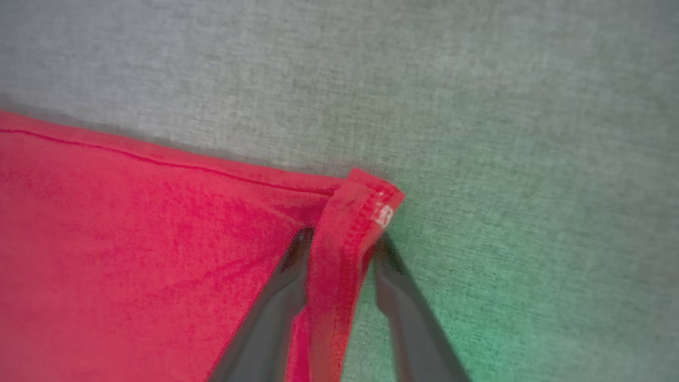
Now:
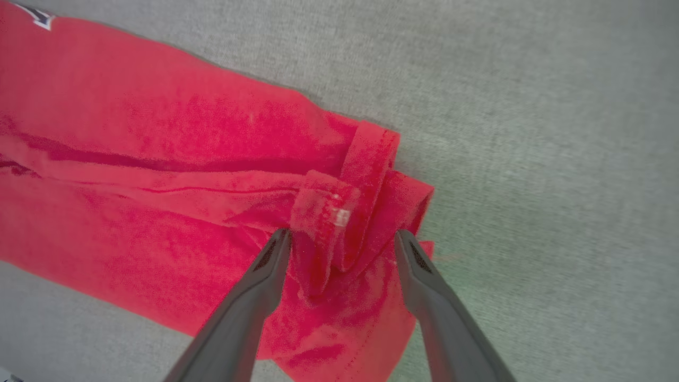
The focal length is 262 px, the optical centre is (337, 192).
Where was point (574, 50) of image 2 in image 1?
[563, 327]
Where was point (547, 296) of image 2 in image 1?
out of view
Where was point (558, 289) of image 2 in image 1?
out of view
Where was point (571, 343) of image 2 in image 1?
out of view
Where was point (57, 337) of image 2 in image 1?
out of view
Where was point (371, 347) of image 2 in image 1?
out of view
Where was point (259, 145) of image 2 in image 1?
out of view
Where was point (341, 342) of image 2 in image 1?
out of view
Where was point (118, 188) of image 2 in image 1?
out of view
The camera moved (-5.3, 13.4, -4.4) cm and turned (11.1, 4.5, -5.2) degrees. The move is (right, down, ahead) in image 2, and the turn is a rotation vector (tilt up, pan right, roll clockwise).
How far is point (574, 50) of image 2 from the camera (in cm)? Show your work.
Same point in image 1: (563, 327)
Lens distortion: too large to triangulate
Estimated depth ≈ 12.0 cm
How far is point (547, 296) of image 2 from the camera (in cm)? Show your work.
Same point in image 1: out of view, so can't triangulate
Estimated depth ≈ 11.8 cm
